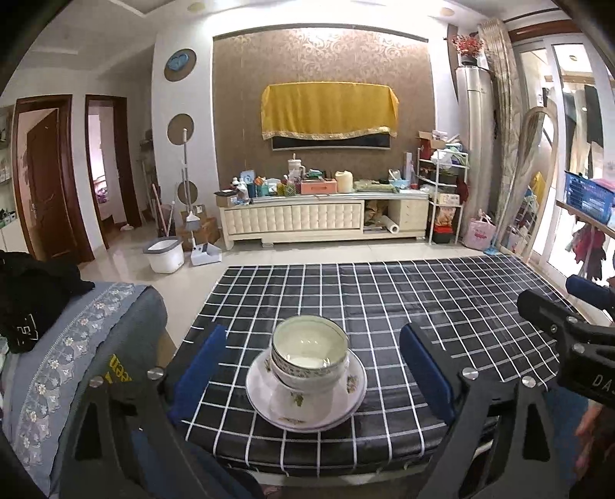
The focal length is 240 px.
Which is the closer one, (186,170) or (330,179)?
(186,170)

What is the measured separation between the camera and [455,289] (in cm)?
57.7

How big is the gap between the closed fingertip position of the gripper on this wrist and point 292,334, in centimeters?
20.3

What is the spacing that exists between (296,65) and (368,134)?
0.914m

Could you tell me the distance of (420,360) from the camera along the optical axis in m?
0.089

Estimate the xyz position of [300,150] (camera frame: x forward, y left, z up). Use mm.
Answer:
(1908, 90, 931)

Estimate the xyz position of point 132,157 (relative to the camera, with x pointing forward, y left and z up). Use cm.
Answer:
(250.1, 264.1, 147.0)

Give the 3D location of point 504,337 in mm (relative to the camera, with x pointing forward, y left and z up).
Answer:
(384, -450, -188)

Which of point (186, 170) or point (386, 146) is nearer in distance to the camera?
point (186, 170)

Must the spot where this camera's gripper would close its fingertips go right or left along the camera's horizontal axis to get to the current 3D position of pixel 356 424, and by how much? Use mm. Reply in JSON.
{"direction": "right", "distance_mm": 68}

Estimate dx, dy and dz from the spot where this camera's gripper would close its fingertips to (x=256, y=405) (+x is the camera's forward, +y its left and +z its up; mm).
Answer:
(147, 76, -173)

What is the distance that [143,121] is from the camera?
7.492ft

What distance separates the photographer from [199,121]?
5.672ft

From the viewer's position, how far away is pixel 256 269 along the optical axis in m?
0.730

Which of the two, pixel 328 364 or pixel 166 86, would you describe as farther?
pixel 166 86

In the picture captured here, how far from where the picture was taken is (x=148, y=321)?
59.8cm

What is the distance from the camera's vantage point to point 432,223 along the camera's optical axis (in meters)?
1.829

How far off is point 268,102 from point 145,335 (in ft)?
6.197

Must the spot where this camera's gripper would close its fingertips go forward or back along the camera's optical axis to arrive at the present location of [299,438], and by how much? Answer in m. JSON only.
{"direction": "forward", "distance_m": 0.136}

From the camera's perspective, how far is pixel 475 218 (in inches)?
67.71

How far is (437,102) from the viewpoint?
1.666 m

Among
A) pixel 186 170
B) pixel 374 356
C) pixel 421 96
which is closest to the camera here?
pixel 374 356

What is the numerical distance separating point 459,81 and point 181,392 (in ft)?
8.444

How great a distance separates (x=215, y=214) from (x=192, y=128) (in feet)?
2.944

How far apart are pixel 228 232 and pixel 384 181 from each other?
1386mm

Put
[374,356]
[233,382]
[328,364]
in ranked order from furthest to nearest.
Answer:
[374,356], [233,382], [328,364]

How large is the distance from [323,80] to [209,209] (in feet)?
5.284
